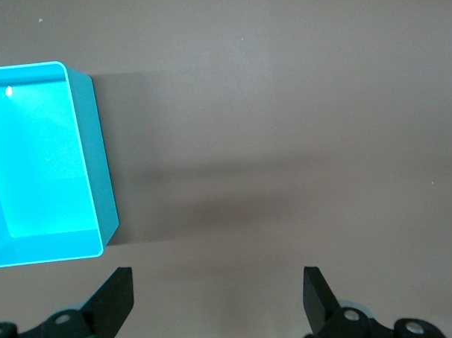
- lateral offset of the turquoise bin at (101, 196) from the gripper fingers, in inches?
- 9.1 in to the left.
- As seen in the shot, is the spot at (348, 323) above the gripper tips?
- No.
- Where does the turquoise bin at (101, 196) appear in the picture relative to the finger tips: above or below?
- Above.
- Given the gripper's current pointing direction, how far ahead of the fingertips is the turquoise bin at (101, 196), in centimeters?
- ~34.2 cm.
